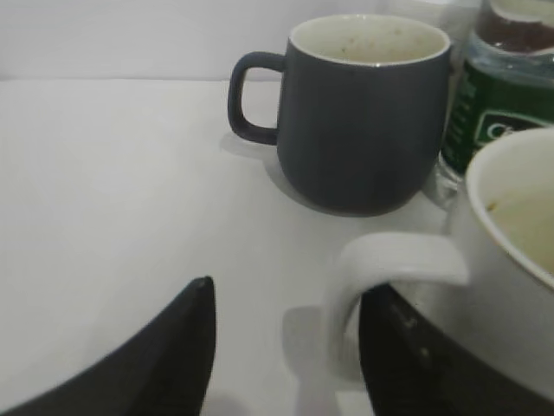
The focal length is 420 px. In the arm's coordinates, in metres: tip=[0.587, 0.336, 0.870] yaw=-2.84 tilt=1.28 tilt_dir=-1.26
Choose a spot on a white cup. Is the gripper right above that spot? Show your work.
White cup: pixel (466, 277)
Spot straight below the gripper: (285, 403)
Error right in the image ≈ 0.045 m
Error up in the image ≈ -0.001 m
Image right, in the arm's axes = (cos(yaw), sin(yaw)) = (cos(-2.84), sin(-2.84)) = (-0.955, -0.297)
Image up, in the arm's axes = (-sin(yaw), cos(yaw)) = (0.297, -0.955)
Move = error right × image right + error up × image up = 0.045 × (-0.955, -0.297) + (-0.001) × (0.297, -0.955) = (-0.043, -0.012) m
Target = tip + move = (0.587, 0.336) + (-0.043, -0.012) = (0.544, 0.324) m
Length of the move = √((-0.043)² + (-0.012)²) = 0.045 m
Lined up (within 0.02 m)? 0.045 ≥ 0.02, so no
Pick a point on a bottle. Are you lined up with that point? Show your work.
Bottle: pixel (505, 94)
Spot straight below the gripper: (285, 403)
Error right in the image ≈ 0.094 m
Error up in the image ≈ 0.099 m
Image right, in the arm's axes = (cos(yaw), sin(yaw)) = (cos(-2.84), sin(-2.84)) = (-0.955, -0.297)
Image up, in the arm's axes = (-sin(yaw), cos(yaw)) = (0.297, -0.955)
Move = error right × image right + error up × image up = 0.094 × (-0.955, -0.297) + 0.099 × (0.297, -0.955) = (-0.060, -0.122) m
Target = tip + move = (0.587, 0.336) + (-0.060, -0.122) = (0.527, 0.214) m
Length of the move = √((-0.060)² + (-0.122)²) = 0.136 m
Lined up (within 0.02 m)? 0.136 ≥ 0.02, so no
